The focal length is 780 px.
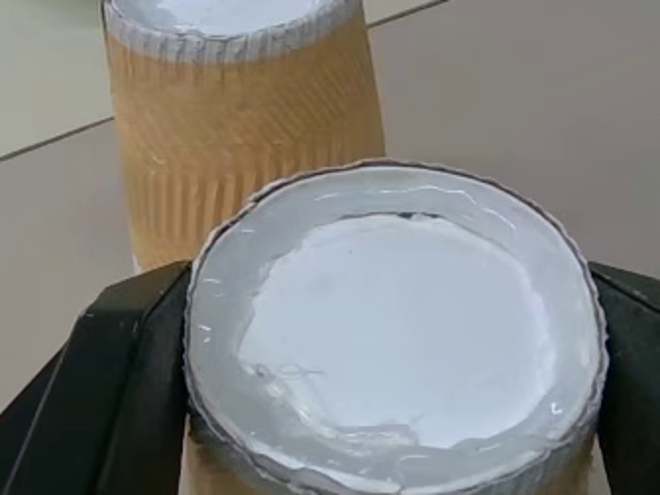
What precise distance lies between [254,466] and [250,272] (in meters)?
0.028

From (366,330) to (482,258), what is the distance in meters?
0.019

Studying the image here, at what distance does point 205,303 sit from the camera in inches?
3.73

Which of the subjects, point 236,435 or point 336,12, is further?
point 336,12

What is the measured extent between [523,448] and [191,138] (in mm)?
96

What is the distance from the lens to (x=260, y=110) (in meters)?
0.149

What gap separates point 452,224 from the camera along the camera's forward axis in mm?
103

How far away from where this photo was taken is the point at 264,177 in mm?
157

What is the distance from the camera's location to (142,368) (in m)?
0.077

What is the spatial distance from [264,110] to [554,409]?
88 mm

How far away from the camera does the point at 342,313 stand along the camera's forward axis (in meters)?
0.094

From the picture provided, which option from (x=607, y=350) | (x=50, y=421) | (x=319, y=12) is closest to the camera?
(x=50, y=421)

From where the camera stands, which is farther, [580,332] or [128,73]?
[128,73]

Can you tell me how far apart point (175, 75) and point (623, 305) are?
92mm

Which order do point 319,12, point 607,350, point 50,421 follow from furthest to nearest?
point 319,12 > point 607,350 > point 50,421

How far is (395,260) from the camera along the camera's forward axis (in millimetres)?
100

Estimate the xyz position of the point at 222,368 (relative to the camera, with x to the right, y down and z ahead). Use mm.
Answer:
(-12, 14, 88)

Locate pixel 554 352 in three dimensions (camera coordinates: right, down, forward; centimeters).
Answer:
(2.5, 1.2, 8.7)

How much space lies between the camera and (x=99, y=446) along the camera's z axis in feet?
0.212

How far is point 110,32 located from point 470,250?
0.089 meters

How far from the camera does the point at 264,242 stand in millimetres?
102

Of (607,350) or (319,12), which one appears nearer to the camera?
(607,350)

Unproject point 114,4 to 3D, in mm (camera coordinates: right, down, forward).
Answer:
(-41, -47, 148)
